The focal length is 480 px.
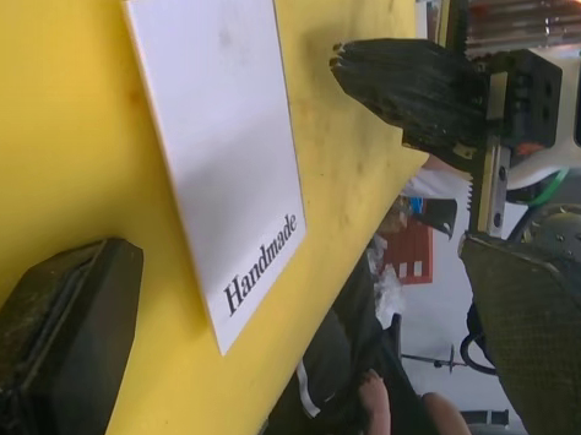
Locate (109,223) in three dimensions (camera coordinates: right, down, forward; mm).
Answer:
(-33, 1, 86)

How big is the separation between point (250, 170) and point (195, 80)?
0.03 meters

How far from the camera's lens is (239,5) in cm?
11.4

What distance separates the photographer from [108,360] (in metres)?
0.07

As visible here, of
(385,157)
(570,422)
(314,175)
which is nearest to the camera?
(570,422)

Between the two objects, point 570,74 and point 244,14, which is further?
point 570,74

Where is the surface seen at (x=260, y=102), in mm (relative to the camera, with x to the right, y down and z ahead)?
(-8, -30, 127)

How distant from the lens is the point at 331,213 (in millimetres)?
210

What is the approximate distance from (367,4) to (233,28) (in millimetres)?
153

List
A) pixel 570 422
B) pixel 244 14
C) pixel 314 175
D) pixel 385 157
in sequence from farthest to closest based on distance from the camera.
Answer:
1. pixel 385 157
2. pixel 314 175
3. pixel 244 14
4. pixel 570 422

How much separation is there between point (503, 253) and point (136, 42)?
0.07 meters

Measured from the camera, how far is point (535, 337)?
0.08 m

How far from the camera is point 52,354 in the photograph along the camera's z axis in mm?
59

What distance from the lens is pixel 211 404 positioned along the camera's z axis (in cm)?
12.2

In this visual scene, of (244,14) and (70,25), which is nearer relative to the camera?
(70,25)

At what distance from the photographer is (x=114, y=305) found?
0.252 ft

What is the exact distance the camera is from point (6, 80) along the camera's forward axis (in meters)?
0.07

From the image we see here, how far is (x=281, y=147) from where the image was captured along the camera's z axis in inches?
5.61

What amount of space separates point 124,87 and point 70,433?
0.190 ft

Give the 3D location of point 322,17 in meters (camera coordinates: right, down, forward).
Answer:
(0.012, -0.077, 0.185)

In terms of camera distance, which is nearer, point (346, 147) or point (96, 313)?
point (96, 313)

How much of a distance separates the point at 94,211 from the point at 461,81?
0.16 m

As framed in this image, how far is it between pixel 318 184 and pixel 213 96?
0.09 meters
